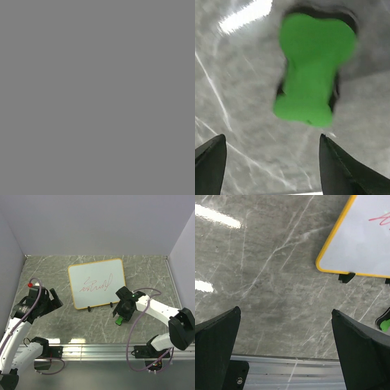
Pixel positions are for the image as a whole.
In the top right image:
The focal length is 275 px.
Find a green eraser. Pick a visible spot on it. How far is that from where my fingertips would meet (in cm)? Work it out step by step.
Where the fingertips would meet: pixel (272, 143), depth ≈ 14.9 cm
Green eraser: pixel (312, 73), depth ≈ 14.0 cm
Forward = object depth - fingertip depth = 14.0 - 14.9 = -0.9 cm
Right of the fingertips ≈ 2.1 cm
Down from the fingertips ≈ -3.7 cm
Straight-line distance = √(forward² + right² + down²) = √((-0.9)² + 2.1² + (-3.7)²) = 4.3 cm
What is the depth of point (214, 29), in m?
0.160
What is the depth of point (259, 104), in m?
0.199
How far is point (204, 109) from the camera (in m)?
0.217
